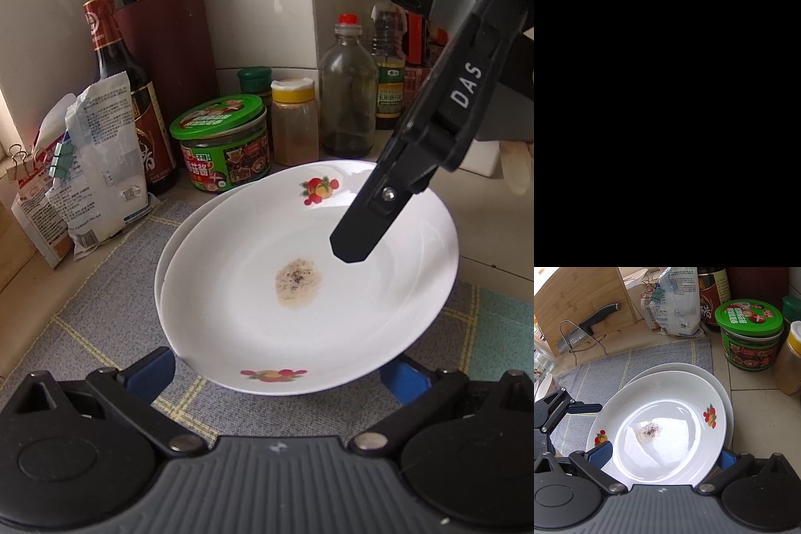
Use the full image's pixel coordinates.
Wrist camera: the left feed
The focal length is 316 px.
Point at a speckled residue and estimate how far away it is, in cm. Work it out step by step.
Location: (297, 281)
Edge pixels: (276, 294), (318, 273)
Apparent size = sqrt((318 - 276)^2 + (294 - 273)^2) = 47 px
Actual size: about 2.9 cm
Distance from the camera = focal length * actual size / apparent size = 316 * 2.9 / 47 = 19.5 cm
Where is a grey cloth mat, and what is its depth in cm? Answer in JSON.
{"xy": [83, 296], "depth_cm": 24.7}
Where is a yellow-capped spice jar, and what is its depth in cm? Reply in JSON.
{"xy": [295, 118], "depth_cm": 31.0}
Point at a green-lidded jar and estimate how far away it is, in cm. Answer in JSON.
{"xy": [218, 143], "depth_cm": 28.0}
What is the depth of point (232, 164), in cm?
29.8
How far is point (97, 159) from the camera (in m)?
0.25
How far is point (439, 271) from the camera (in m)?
0.14
